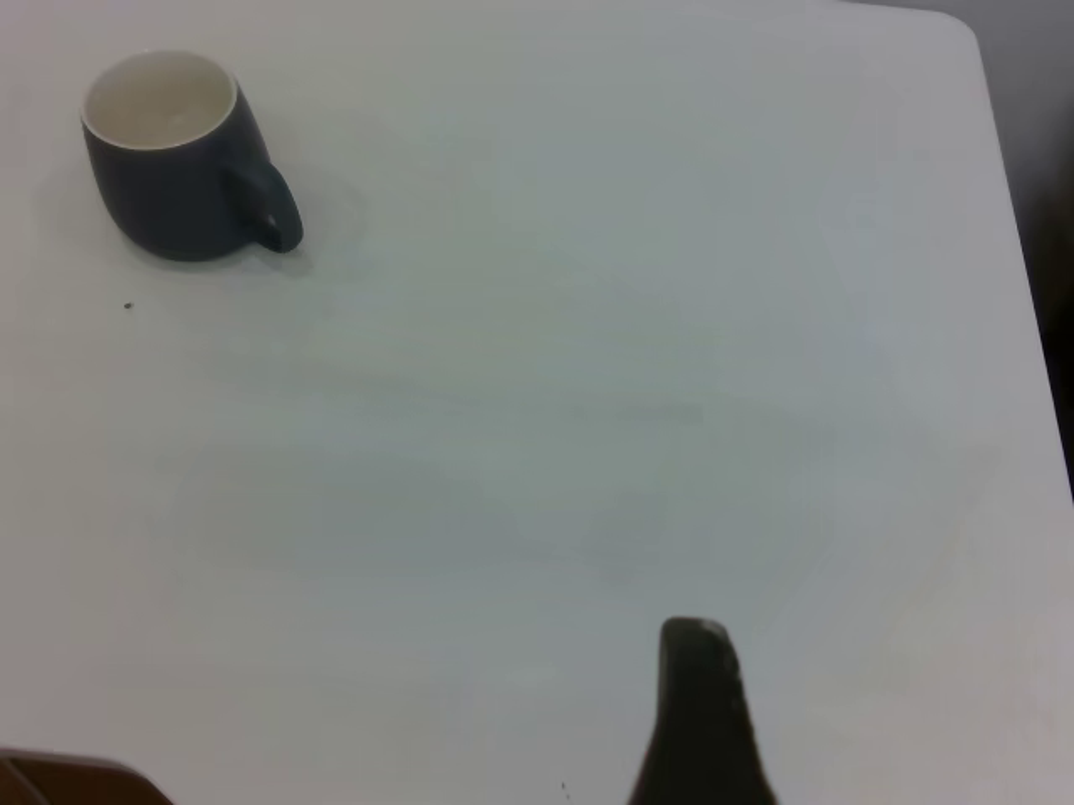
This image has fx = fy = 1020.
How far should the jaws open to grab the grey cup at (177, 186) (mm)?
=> 95 millimetres
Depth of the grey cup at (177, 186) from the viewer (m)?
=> 0.540 metres
